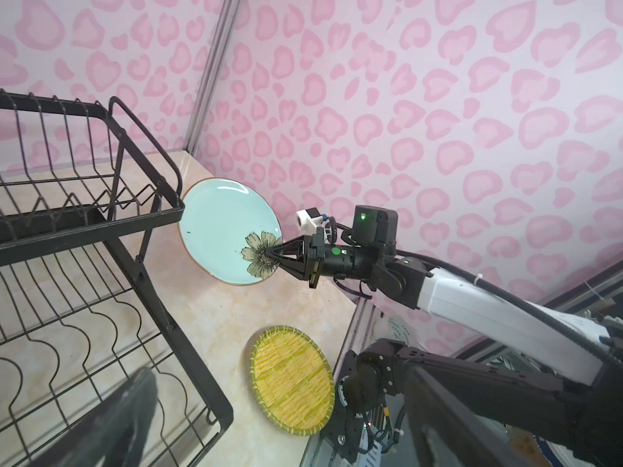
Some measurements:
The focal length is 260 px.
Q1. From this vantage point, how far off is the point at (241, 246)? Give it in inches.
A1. 17.7in.

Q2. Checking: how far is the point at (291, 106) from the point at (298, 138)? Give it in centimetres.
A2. 8.3cm.

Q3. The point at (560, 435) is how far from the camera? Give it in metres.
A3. 0.306m.

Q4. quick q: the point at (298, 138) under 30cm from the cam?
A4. No.

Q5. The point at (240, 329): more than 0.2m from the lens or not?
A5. Yes.

